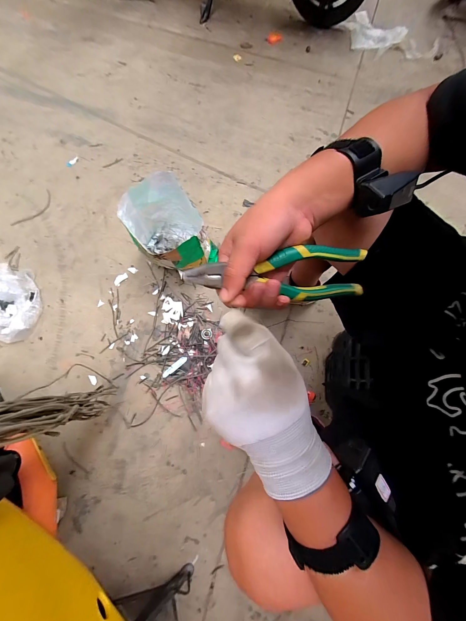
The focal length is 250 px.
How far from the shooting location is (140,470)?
715 millimetres

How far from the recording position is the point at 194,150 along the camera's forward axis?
100.7cm

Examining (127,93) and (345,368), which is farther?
(127,93)

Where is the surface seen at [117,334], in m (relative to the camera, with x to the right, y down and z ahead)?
(-0.383, 0.080, 0.825)

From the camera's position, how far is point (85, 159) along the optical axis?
101.4 cm

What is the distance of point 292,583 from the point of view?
243mm

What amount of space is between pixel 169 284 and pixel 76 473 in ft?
2.048

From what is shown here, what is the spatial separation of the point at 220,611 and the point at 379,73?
1.936 meters

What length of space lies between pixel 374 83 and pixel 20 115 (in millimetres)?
1564

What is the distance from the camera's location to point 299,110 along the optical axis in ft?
3.441

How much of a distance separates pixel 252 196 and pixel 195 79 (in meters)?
0.672

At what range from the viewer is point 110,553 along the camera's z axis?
65.0 cm

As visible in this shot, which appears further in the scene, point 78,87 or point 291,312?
point 78,87

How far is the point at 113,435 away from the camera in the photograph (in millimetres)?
739

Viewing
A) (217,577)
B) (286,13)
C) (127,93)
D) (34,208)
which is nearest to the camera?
(217,577)

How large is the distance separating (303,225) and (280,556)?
1.106ft

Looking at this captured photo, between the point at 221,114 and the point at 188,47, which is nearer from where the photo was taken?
the point at 221,114

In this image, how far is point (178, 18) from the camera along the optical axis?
1182mm

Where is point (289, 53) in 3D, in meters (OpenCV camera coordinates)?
(0.256, -1.173, 1.132)

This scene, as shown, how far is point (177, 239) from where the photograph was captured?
872mm

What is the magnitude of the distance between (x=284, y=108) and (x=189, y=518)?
150.0 cm

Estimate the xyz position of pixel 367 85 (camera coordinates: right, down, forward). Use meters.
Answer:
(0.574, -0.962, 1.060)

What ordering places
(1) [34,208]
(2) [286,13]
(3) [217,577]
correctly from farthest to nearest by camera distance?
(2) [286,13] > (1) [34,208] > (3) [217,577]
